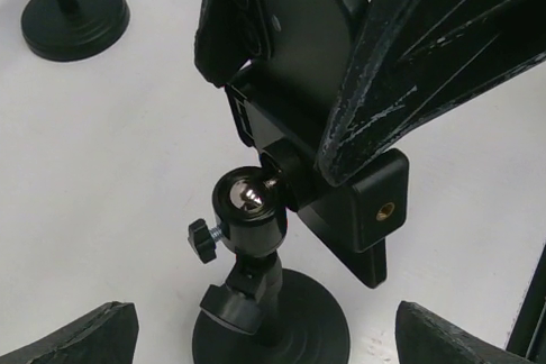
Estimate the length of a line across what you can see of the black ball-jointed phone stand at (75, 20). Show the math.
Actual size ≈ 11.6 cm
Opposite edges: (21, 20), (128, 20)
Size in the image = 128 - 21 = 107 px
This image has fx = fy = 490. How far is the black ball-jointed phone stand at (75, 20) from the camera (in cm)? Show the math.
Distance from the camera = focal length * actual size / size in the image = 490 * 11.6 / 107 = 53.1 cm
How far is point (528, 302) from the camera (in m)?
0.360
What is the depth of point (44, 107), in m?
0.475
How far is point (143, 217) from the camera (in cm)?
41.4
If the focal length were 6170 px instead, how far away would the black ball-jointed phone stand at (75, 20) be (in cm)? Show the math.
Distance from the camera = focal length * actual size / size in the image = 6170 * 11.6 / 107 = 668.9 cm
